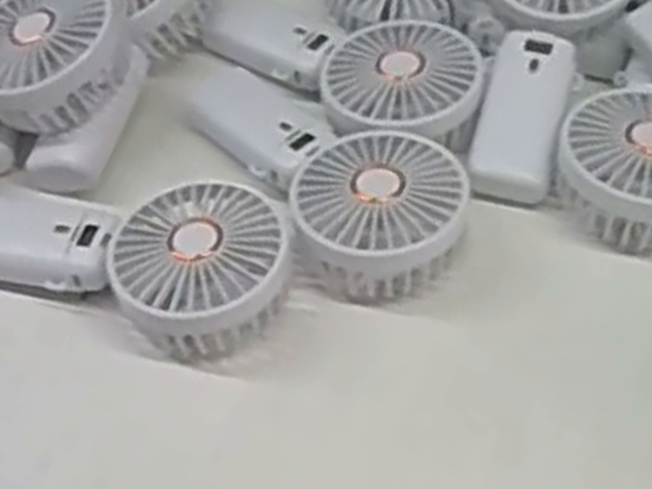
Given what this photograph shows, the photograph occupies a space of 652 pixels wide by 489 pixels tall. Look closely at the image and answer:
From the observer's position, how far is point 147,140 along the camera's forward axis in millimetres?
606

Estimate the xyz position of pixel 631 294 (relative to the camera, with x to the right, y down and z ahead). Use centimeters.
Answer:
(14.9, 2.5, 53.1)

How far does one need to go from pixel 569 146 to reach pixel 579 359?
0.362 ft

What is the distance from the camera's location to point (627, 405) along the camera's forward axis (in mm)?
498

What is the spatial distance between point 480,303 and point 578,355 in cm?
5.3

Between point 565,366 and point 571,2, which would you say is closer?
point 565,366

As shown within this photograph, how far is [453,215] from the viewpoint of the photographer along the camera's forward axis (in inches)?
20.46

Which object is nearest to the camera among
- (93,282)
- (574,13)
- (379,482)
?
(379,482)

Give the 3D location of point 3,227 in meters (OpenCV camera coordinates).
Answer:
(-0.164, -0.009, 0.541)

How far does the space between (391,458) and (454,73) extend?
215 mm

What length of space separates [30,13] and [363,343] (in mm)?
254

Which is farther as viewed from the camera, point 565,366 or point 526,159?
point 526,159

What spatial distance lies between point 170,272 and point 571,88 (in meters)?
0.242

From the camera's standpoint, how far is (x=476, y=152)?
57.7cm

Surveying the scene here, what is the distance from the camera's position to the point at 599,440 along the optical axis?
19.20 inches

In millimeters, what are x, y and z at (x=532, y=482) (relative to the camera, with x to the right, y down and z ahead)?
(91, 105, 477)

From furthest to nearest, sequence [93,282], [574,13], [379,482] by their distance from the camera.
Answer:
[574,13]
[93,282]
[379,482]

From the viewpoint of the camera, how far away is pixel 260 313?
508 millimetres

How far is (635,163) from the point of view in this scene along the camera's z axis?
539mm

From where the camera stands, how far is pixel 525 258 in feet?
1.790

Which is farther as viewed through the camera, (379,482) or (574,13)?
(574,13)

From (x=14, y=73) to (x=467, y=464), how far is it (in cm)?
30.1

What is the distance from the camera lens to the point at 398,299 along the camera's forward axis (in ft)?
1.751
